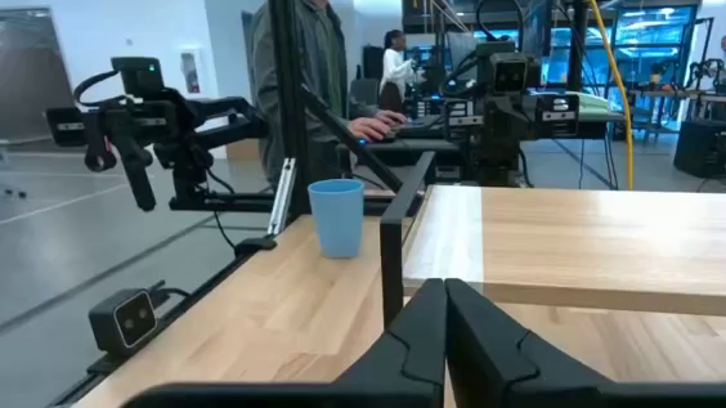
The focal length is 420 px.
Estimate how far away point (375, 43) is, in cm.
496.9
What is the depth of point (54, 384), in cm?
157.2
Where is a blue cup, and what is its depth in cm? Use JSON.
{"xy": [336, 194], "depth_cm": 57.9}
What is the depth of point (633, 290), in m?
0.202
